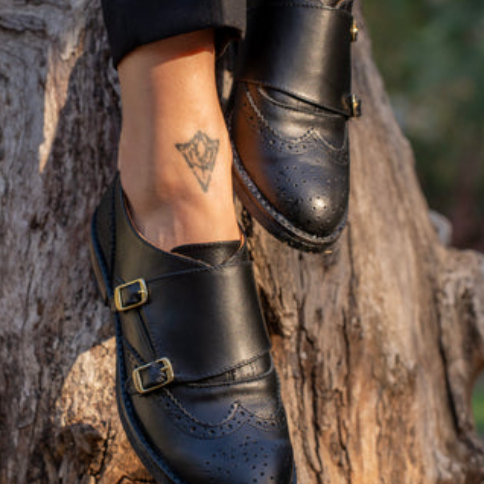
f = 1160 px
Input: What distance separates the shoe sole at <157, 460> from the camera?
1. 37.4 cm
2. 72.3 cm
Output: 2
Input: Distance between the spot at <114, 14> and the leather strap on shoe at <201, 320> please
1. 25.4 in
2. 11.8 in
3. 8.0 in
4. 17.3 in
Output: 3
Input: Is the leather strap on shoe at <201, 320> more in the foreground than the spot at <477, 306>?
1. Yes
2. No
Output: 1
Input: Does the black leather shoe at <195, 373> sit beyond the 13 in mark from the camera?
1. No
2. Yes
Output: 2
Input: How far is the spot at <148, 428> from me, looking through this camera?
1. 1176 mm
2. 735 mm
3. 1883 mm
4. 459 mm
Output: 2
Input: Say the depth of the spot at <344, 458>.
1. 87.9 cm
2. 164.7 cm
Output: 1
